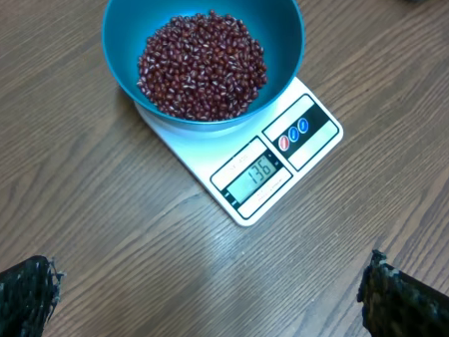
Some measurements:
the bowl at pixel (147,1) in-plane gripper correction - Left 6.1 centimetres / up 7.4 centimetres
tool tip to the bowl at pixel (147,1) along axis - 26.8 centimetres
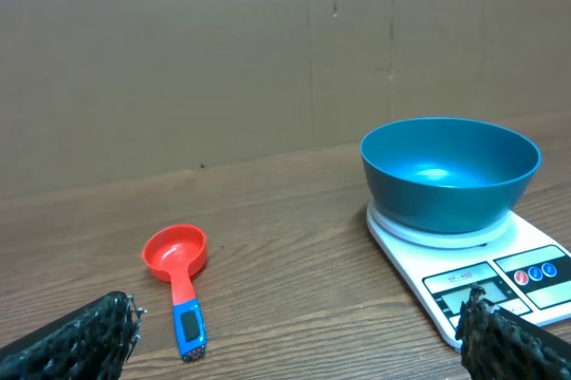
the blue handle at pixel (189,325) in-plane gripper correction - Left 9.1 centimetres / down 15.3 centimetres
tool tip to the white scale at pixel (507,258) along axis - 18.2 centimetres
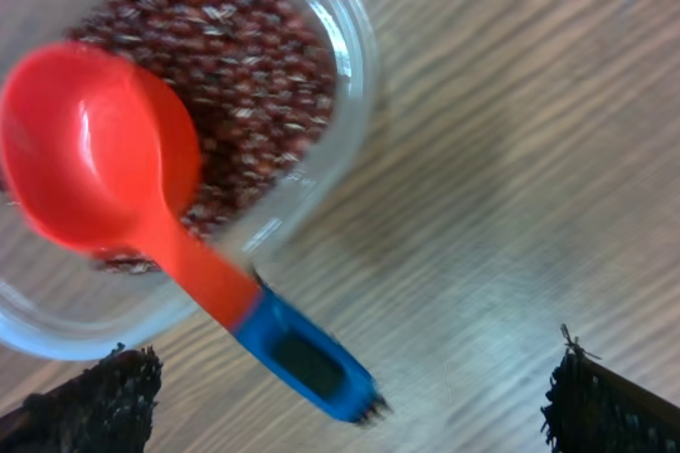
the orange scoop at pixel (98,156) in-plane gripper correction - Left 9.1 centimetres / up 3.4 centimetres
tool tip to the orange scoop at pixel (98,156) along axis - 6.6 centimetres
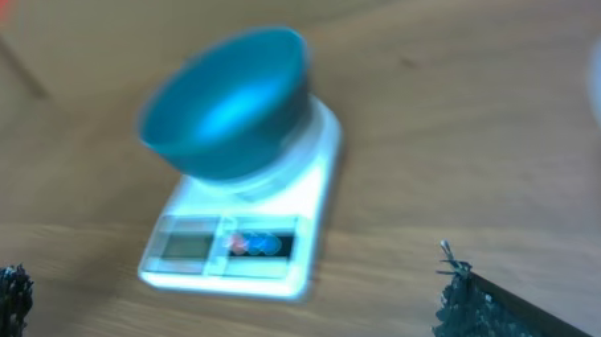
tool tip to the white scale at pixel (233,241) along axis - 20.9 centimetres
